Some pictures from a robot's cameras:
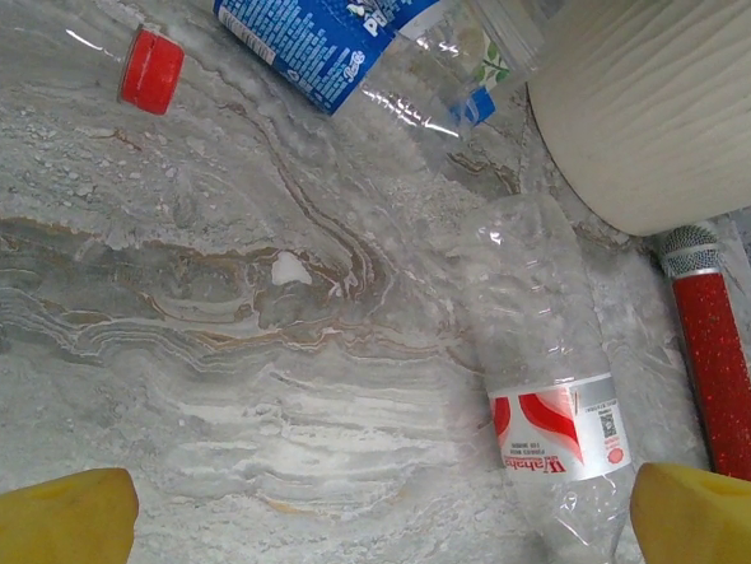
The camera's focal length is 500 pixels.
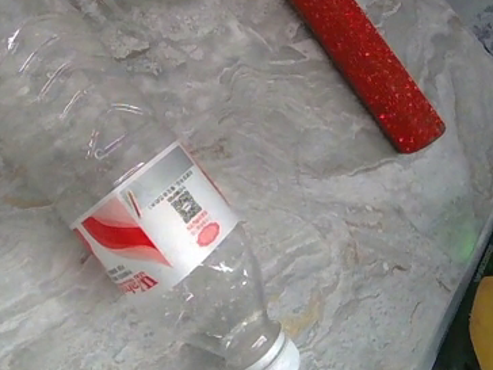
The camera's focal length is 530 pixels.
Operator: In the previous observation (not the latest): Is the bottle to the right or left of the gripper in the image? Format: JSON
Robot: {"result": "right"}
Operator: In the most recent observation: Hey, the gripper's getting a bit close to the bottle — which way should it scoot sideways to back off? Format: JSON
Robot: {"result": "right"}
